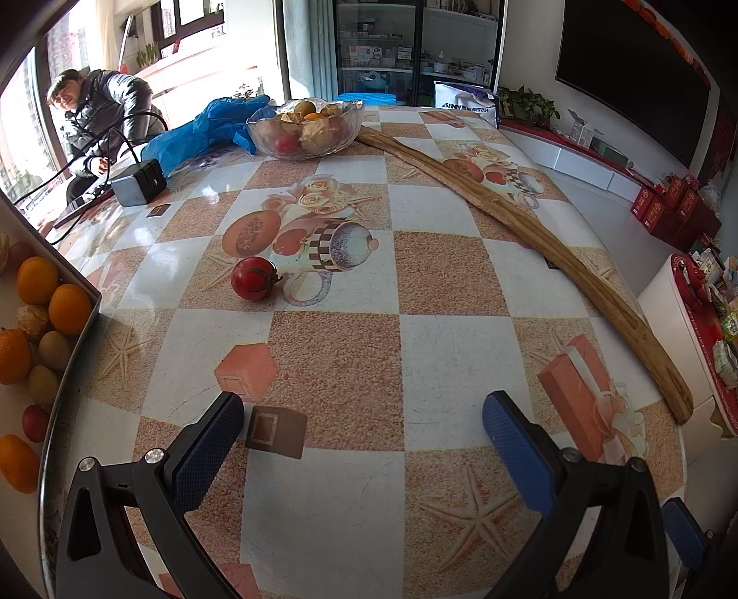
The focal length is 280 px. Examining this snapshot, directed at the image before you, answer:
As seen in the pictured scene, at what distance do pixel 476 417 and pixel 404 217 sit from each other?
0.139m

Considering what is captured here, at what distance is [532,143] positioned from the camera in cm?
130.3

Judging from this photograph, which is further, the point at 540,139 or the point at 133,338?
the point at 540,139

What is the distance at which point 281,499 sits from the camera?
0.090 meters

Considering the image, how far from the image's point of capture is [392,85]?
125.2cm

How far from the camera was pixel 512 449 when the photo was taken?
0.080 meters

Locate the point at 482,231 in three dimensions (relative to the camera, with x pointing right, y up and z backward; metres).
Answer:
(0.085, 0.059, -0.183)

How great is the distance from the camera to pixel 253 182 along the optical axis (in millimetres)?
227

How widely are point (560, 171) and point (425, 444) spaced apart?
7.014 feet

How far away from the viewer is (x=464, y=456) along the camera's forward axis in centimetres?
10.0

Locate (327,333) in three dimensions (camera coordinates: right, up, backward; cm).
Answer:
(-1.7, -0.9, -13.4)

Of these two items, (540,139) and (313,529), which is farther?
(540,139)

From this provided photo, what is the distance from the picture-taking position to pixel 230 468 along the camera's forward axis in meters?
0.096

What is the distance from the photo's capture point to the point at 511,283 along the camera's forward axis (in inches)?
6.06

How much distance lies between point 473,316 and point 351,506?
0.107 m

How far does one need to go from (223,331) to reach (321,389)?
6.2cm
